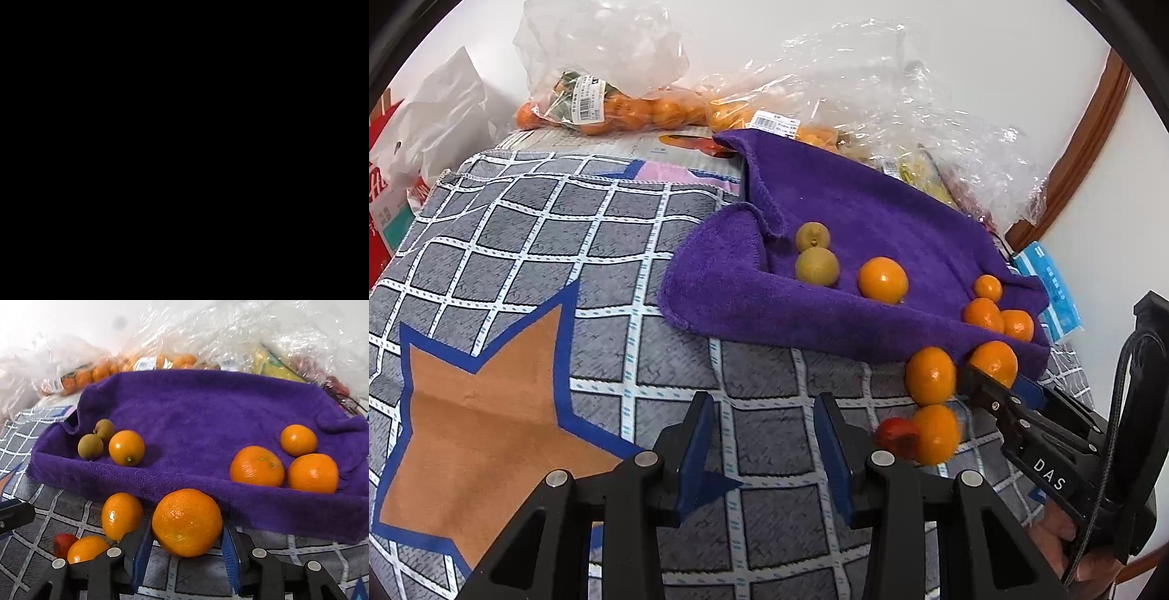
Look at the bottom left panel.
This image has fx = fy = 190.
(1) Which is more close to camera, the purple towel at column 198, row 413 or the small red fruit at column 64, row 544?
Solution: The small red fruit.
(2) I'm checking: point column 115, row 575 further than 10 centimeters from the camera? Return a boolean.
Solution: False
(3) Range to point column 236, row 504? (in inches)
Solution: 4.6 inches.
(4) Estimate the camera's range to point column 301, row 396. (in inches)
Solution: 9.1 inches.
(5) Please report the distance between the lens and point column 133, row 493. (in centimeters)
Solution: 13.1 centimeters.
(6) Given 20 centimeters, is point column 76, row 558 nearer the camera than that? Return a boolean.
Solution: True
